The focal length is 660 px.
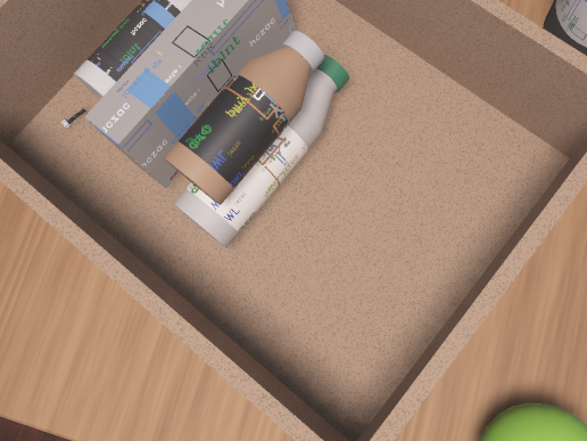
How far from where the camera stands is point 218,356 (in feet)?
1.31

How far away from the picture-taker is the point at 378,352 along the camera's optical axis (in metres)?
0.50

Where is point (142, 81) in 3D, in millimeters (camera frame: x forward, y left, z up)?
(481, 110, 101)

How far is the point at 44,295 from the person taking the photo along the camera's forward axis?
0.54m

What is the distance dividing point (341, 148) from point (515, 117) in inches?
5.61

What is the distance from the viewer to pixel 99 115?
480 millimetres

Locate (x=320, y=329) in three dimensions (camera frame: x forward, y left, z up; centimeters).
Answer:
(51.2, -2.1, -8.4)

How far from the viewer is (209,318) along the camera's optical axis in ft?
1.71

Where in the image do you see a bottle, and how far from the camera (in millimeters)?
[246, 117], 445 millimeters

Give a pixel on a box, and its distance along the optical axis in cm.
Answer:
(193, 63), 47.8 cm

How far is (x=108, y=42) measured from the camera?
0.53 m

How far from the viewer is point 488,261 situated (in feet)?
1.68

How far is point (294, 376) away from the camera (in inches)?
19.91

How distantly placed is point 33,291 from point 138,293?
0.18 m
